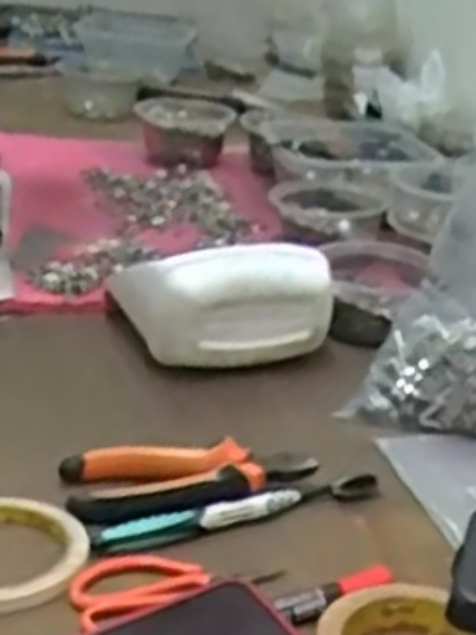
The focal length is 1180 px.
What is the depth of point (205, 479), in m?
0.714
